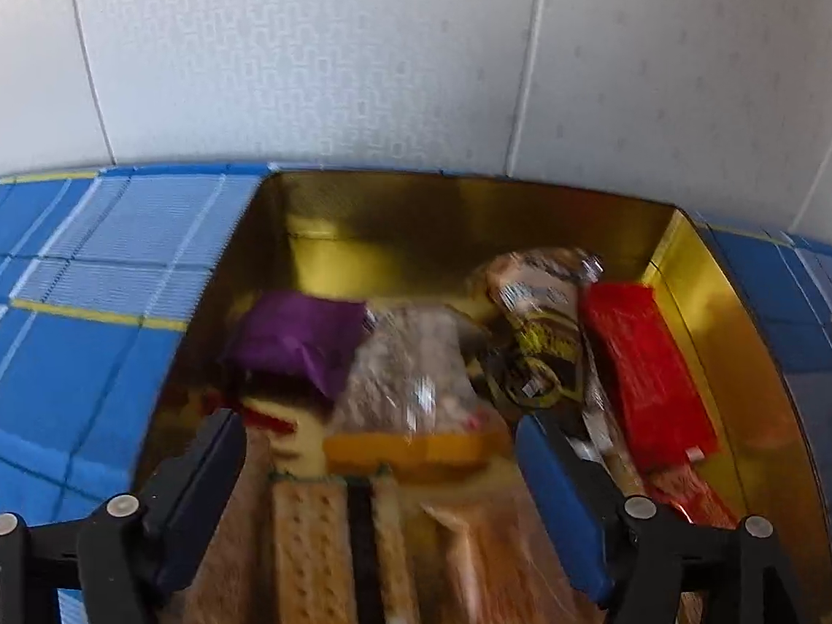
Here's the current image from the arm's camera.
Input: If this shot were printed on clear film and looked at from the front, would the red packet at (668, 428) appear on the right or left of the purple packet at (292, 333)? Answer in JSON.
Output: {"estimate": "right"}
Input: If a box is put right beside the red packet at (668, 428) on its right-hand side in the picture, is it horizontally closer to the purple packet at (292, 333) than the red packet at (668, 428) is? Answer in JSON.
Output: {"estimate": "no"}
